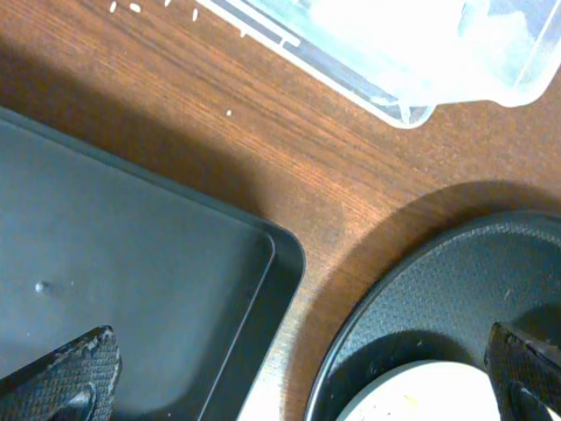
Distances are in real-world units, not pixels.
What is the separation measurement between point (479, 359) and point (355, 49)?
28.2 cm

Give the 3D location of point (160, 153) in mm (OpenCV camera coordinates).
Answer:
(-76, -36, 246)

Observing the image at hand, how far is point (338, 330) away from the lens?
0.936 ft

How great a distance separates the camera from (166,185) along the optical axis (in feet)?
0.79

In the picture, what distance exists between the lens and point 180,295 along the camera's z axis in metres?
0.26

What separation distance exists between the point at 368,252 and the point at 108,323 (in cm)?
18.6

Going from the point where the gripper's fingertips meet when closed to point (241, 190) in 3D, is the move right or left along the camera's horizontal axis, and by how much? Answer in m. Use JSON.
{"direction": "left", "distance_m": 0.032}

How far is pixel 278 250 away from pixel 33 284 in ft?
0.49

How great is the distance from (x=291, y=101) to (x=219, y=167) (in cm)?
6.8

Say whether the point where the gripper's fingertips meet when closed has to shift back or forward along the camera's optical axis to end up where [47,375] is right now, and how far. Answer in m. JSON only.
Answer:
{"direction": "back", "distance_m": 0.022}

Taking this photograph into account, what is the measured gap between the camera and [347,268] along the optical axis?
286 millimetres

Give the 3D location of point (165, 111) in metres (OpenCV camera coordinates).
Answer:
(-0.072, -0.062, 0.244)

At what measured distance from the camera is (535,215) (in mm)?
308

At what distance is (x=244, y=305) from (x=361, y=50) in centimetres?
19.5

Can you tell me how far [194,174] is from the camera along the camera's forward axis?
25.2 centimetres

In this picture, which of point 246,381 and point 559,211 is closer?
point 246,381

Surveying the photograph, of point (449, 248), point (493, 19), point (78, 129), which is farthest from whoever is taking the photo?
point (449, 248)

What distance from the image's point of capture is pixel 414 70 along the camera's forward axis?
27.2 centimetres

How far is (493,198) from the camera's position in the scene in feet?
1.02

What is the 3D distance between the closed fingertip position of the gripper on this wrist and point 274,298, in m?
0.16

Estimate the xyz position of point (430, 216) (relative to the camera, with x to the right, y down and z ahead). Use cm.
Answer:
(12.1, 0.5, 29.9)

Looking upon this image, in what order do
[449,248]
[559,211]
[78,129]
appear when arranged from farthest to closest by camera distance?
[559,211] → [449,248] → [78,129]

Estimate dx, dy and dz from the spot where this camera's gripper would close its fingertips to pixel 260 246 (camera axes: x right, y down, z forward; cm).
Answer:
(-1.9, -0.9, 17.0)

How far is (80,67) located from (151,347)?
0.18 metres

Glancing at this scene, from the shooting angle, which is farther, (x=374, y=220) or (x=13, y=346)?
(x=374, y=220)

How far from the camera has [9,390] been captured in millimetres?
66
